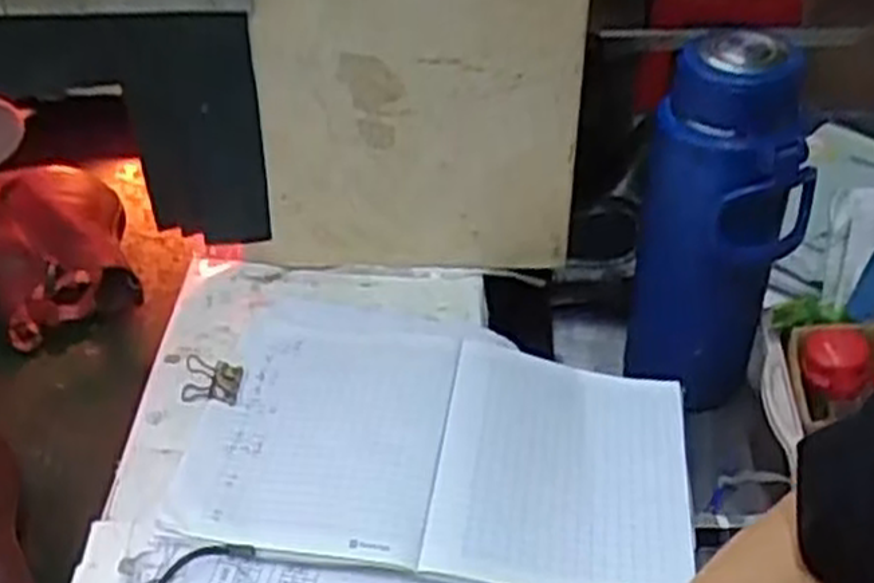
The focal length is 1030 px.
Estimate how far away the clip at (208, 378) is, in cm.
68.9
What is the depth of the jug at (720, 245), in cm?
75.2
